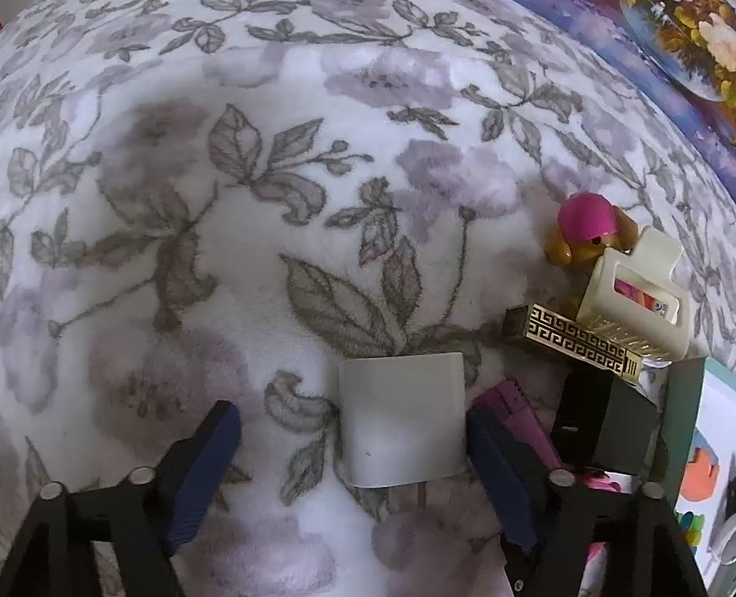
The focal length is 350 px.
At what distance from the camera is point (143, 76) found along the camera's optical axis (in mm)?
137

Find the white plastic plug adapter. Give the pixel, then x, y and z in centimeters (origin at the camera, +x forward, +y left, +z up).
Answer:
(402, 419), at (10.4, -1.1, -3.7)

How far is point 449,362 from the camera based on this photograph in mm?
111

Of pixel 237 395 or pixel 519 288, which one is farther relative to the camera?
pixel 519 288

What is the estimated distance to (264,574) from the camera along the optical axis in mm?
102

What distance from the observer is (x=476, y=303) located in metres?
0.146

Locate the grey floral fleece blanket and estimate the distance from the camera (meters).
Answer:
[127, 206], 0.128 meters

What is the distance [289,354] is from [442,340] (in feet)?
0.198

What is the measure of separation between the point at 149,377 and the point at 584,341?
0.587 feet

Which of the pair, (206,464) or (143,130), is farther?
(143,130)

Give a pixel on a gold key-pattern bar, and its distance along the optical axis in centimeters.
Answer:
[576, 345], 12.9 centimeters

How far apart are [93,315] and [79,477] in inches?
2.86

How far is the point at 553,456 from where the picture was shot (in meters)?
0.117

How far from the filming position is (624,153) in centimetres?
19.7

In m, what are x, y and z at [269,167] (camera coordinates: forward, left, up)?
(0.144, 0.043, 0.059)

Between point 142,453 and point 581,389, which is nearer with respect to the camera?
point 142,453

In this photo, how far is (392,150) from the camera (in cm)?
15.8

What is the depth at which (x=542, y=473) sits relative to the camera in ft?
0.244

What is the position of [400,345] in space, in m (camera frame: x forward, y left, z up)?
(0.135, -0.013, -0.018)

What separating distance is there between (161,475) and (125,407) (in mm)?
63
